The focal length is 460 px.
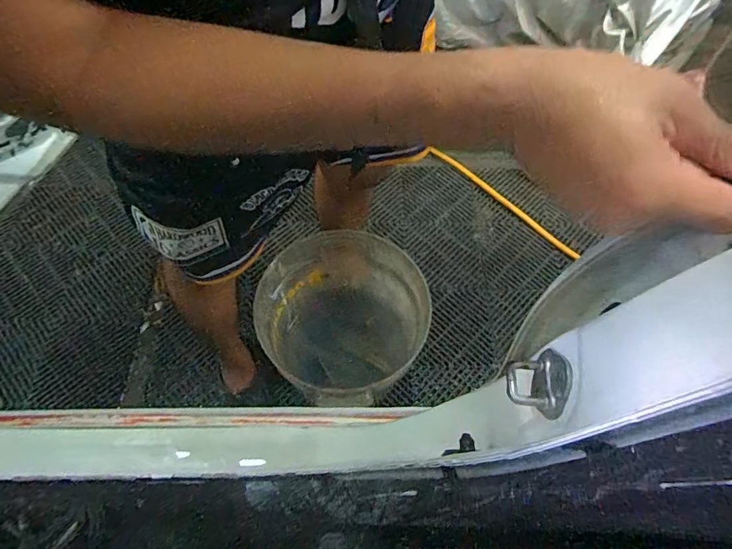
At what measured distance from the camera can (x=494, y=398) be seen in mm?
445

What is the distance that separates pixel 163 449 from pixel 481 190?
1012 millimetres

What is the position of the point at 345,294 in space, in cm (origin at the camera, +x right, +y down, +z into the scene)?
(-4.6, 4.4, 102.6)

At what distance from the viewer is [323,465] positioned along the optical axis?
602mm

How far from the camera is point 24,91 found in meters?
0.22

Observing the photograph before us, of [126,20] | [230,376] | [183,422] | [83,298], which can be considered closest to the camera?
[126,20]

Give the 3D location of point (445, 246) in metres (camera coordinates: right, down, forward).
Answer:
(0.209, -0.072, 1.211)

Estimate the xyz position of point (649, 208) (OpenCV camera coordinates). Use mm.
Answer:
(126, -29, 205)

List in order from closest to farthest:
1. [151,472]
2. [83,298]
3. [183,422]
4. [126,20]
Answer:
1. [126,20]
2. [151,472]
3. [183,422]
4. [83,298]

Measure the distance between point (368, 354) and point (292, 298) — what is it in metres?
0.21

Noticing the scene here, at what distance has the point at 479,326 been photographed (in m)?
1.10

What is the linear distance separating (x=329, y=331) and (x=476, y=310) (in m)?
0.37

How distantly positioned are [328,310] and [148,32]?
794 mm

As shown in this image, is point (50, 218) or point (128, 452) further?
point (50, 218)

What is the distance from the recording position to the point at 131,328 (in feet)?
3.52

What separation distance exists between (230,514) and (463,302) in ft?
2.38

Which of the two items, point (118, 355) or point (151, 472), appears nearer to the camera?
point (151, 472)

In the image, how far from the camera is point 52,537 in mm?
547

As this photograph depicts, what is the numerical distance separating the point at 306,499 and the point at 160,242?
35.4 centimetres

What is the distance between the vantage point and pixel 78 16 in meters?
0.22

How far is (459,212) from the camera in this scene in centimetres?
126.7

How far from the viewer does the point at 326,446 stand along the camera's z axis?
630mm

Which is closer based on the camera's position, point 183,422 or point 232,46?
point 232,46
